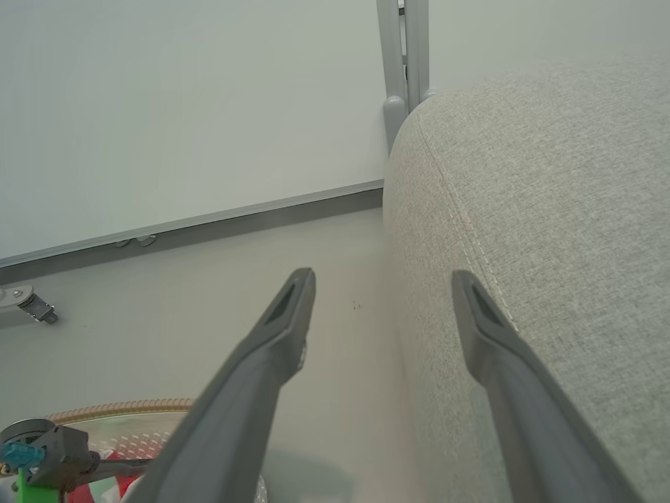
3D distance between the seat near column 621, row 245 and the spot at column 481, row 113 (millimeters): 154
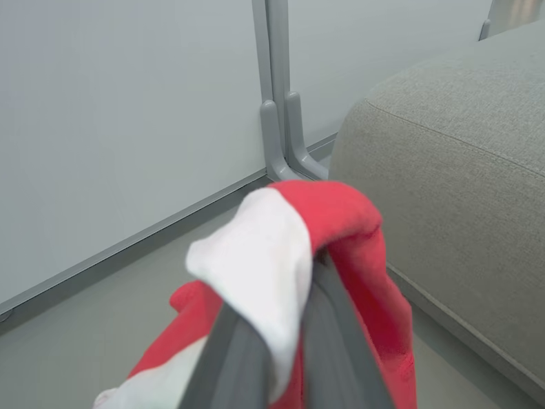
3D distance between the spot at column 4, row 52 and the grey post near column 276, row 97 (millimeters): 461
